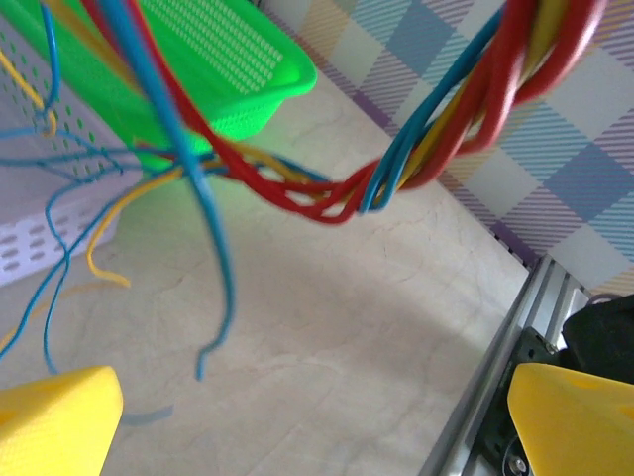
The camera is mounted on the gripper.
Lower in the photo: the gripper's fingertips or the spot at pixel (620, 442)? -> The spot at pixel (620, 442)
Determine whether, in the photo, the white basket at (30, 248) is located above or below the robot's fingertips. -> Above
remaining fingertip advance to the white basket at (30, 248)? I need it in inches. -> Approximately 6 in
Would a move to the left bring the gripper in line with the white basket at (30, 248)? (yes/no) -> Yes
